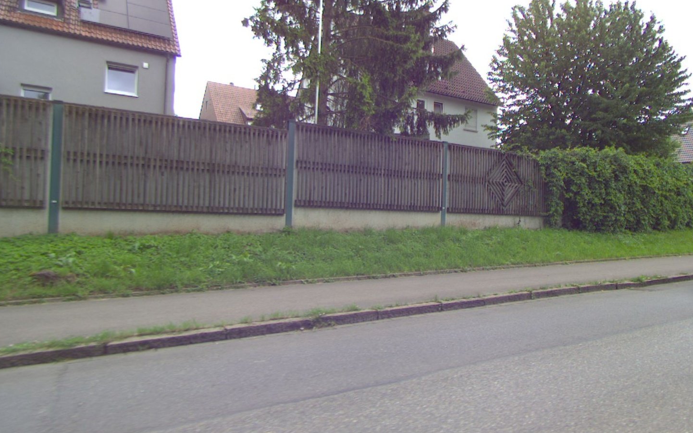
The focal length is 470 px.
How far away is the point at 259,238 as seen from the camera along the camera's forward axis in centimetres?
1090

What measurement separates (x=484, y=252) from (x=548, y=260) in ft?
6.78

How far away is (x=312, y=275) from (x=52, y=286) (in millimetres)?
4370

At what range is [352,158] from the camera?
12.8 m

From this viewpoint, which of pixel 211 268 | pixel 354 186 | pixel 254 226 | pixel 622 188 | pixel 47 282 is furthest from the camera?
pixel 622 188

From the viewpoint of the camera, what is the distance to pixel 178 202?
1067 cm

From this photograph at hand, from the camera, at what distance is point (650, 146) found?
23.2m

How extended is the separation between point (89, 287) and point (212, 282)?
1.92 metres

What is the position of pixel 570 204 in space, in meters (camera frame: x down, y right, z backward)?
(-0.43, 8.08, -16.79)

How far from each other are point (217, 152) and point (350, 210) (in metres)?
3.83

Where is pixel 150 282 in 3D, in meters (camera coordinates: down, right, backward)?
(1.06, -3.28, -8.08)

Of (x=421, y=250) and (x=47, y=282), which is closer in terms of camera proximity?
(x=47, y=282)

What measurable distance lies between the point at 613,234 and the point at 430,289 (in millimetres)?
11136

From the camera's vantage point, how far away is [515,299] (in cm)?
845

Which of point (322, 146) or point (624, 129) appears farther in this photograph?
point (624, 129)

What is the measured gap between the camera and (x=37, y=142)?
9.41m

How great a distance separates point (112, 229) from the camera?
10076 mm

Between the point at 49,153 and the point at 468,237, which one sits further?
the point at 468,237

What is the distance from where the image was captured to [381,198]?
43.3ft

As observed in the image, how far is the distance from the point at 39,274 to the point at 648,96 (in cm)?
2382

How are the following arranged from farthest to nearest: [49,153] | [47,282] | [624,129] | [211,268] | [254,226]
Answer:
[624,129] > [254,226] > [49,153] > [211,268] > [47,282]

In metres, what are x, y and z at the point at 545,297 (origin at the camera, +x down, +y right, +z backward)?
(1.43, 3.65, -8.59)

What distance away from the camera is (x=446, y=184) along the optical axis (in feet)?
47.2
